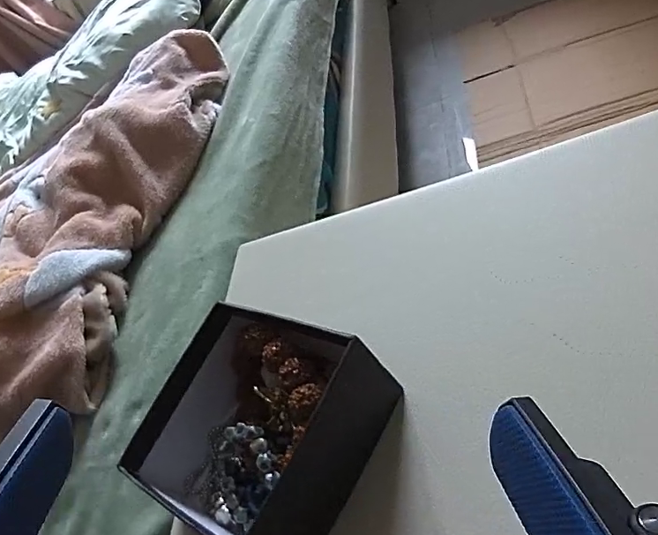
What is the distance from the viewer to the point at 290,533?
0.225m

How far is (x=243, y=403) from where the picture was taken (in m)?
0.309

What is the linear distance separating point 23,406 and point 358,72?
733 millimetres

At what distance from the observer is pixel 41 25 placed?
1654mm

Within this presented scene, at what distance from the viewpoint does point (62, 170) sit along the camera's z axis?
538mm

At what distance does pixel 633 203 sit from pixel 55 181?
0.542 meters

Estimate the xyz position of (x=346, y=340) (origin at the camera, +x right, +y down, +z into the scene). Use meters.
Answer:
(0.008, 0.033, 0.246)

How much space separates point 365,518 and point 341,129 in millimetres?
625

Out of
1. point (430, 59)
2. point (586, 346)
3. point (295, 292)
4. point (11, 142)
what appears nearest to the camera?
point (586, 346)

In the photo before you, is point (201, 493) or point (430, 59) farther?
point (430, 59)

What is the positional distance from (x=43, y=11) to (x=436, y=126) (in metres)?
1.558

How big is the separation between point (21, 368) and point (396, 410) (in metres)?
0.312

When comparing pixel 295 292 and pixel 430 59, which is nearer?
pixel 295 292

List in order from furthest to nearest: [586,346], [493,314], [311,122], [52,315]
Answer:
1. [311,122]
2. [52,315]
3. [493,314]
4. [586,346]

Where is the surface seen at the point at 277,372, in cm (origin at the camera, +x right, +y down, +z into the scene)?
(-2.6, 5.3, 27.2)

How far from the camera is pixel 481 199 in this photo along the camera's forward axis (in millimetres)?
328

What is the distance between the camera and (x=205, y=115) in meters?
0.580

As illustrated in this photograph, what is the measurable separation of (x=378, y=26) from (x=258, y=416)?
1065mm

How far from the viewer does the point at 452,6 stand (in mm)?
1356

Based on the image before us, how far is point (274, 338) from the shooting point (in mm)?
279

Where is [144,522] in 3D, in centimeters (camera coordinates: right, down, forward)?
(-11.5, 16.4, 30.7)

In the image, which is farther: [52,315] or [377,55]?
[377,55]

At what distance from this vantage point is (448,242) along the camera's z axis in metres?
0.323
